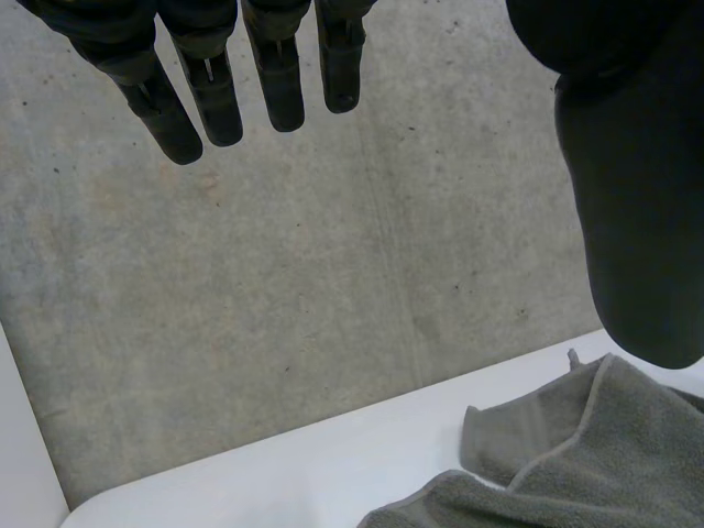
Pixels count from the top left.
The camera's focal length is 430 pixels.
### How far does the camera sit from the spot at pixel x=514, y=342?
76.6 centimetres, roughly.

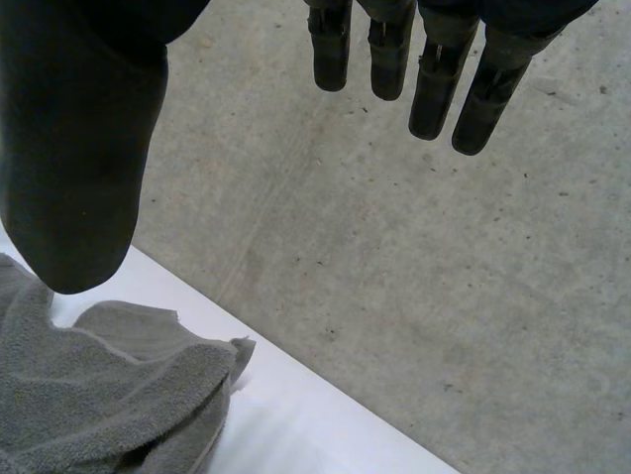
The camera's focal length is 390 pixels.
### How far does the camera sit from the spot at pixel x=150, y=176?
74.8 centimetres, roughly.

